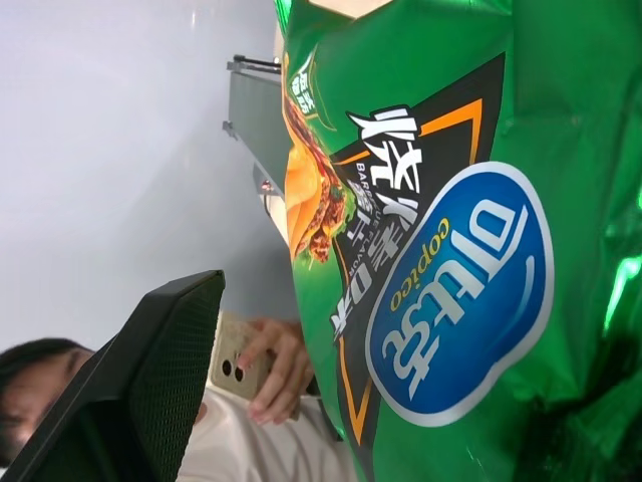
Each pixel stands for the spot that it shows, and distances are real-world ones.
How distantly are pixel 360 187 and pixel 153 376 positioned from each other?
0.274 ft

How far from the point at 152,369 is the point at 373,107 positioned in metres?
0.086

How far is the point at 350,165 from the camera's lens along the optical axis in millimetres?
131

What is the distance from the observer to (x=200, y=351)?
8.5cm

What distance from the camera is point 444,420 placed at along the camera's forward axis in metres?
0.071

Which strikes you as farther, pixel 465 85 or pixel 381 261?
pixel 381 261

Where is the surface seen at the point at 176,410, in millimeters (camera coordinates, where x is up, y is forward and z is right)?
(-31, 73, -27)

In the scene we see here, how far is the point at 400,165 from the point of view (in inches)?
4.05

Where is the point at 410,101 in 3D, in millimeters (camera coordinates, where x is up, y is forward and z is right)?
(35, 96, 22)

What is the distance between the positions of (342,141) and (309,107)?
0.089 ft

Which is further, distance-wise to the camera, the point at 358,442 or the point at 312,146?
the point at 312,146

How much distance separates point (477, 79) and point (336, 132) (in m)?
0.063

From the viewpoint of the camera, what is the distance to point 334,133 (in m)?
0.135

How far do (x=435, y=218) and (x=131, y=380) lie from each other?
0.067 m

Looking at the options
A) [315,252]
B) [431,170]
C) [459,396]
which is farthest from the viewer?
[315,252]

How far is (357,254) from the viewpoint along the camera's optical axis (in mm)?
125

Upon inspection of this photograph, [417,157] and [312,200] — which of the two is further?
[312,200]

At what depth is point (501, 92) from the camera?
0.234ft

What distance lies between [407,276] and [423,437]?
35 millimetres

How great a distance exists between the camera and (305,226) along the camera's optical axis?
17.0 centimetres

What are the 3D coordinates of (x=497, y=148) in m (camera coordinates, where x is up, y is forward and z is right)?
(0.017, 0.071, 0.032)

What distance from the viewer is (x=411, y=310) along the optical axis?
9.0 centimetres

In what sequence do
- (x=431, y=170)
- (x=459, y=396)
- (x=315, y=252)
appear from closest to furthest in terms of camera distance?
(x=459, y=396) → (x=431, y=170) → (x=315, y=252)
